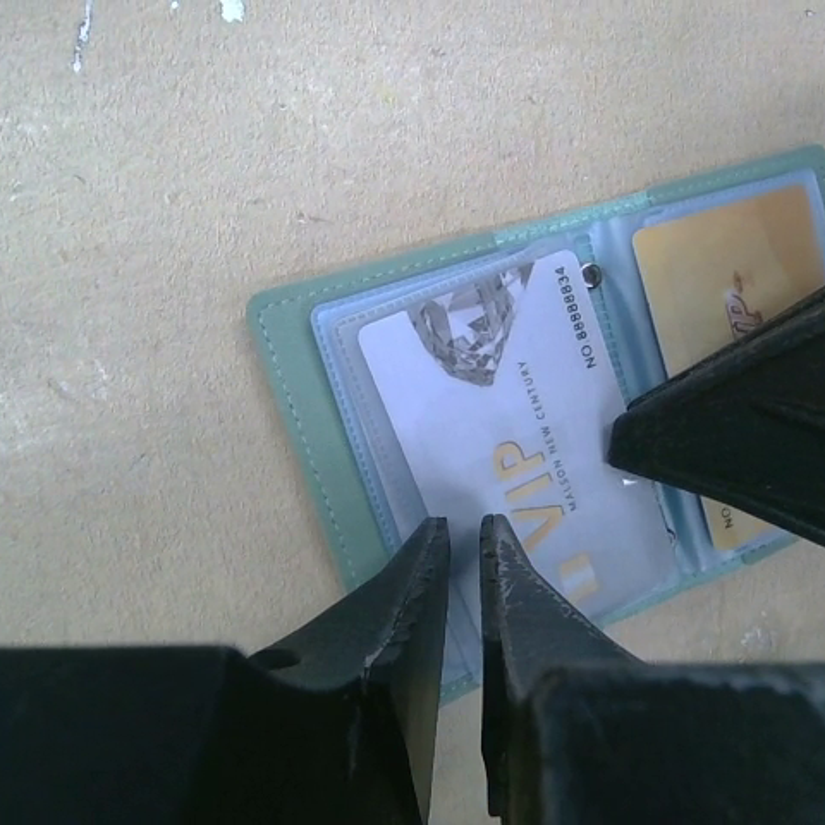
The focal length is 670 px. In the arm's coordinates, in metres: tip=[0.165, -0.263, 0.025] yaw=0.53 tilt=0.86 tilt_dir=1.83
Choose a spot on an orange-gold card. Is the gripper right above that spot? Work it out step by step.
Orange-gold card: pixel (724, 267)
Where the gripper would land: (450, 521)
Offset right in the image ≈ 0.071 m
Offset up in the image ≈ 0.064 m
Image right, in the arm's axes = (cos(yaw), sin(yaw)) = (cos(0.53), sin(0.53)) = (0.863, 0.506)
Image up, in the arm's axes = (-sin(yaw), cos(yaw)) = (-0.506, 0.863)
Move = offset right × image right + offset up × image up = 0.071 × (0.863, 0.506) + 0.064 × (-0.506, 0.863) = (0.029, 0.091) m
Goal = tip + move = (0.165, -0.263) + (0.029, 0.091) = (0.194, -0.172) m
Distance to move = √(0.029² + 0.091²) = 0.096 m
Lined up (within 0.02 m)? 0.096 ≥ 0.02, so no
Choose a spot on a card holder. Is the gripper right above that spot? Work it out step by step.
Card holder: pixel (308, 322)
Where the gripper would land: (450, 521)
Offset right in the image ≈ -0.032 m
Offset up in the image ≈ 0.046 m
Image right, in the arm's axes = (cos(yaw), sin(yaw)) = (cos(0.53), sin(0.53)) = (0.863, 0.506)
Image up, in the arm's axes = (-sin(yaw), cos(yaw)) = (-0.506, 0.863)
Move = offset right × image right + offset up × image up = -0.032 × (0.863, 0.506) + 0.046 × (-0.506, 0.863) = (-0.051, 0.024) m
Goal = tip + move = (0.165, -0.263) + (-0.051, 0.024) = (0.114, -0.239) m
Distance to move = √((-0.051)² + 0.024²) = 0.056 m
Lined up (within 0.02 m)? 0.056 ≥ 0.02, so no
